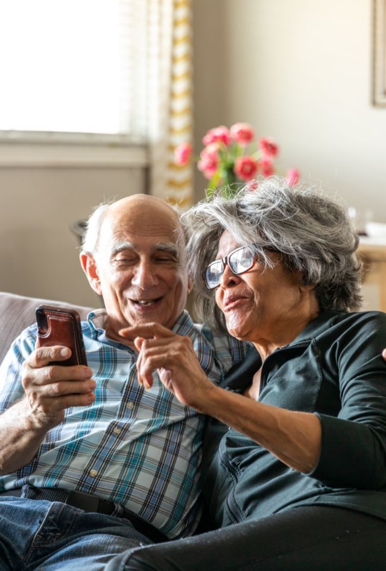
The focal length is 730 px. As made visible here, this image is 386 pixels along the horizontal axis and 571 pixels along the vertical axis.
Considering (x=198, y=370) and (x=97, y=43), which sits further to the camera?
(x=97, y=43)

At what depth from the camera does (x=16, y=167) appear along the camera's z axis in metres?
3.22

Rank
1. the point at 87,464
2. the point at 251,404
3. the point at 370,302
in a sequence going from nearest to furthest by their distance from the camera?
the point at 251,404, the point at 87,464, the point at 370,302

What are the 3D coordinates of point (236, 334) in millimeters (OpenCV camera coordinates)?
(88, 100, 1478)

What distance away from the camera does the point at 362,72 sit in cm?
379

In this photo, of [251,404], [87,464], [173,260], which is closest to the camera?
[251,404]

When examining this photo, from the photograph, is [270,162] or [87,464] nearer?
[87,464]

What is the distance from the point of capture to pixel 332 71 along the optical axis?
12.7 feet

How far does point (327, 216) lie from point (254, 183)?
0.23 m

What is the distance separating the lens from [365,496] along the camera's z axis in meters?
1.13

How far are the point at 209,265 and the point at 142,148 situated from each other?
248cm

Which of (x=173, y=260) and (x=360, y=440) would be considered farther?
(x=173, y=260)

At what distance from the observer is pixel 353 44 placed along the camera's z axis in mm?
3803

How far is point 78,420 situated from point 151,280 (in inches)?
14.4

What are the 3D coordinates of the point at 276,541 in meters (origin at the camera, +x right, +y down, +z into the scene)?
(0.12, 0.37, 1.06)

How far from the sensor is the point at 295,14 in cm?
396

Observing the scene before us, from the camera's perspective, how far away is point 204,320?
1770 millimetres

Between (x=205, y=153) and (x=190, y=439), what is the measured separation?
6.83ft

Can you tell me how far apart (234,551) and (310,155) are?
10.6 ft

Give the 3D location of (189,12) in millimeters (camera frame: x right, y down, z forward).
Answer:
(-18, -1502, 3996)

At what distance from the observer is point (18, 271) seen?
10.8ft

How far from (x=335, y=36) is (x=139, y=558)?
11.2 ft

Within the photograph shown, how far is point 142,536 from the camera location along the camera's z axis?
1.42 meters
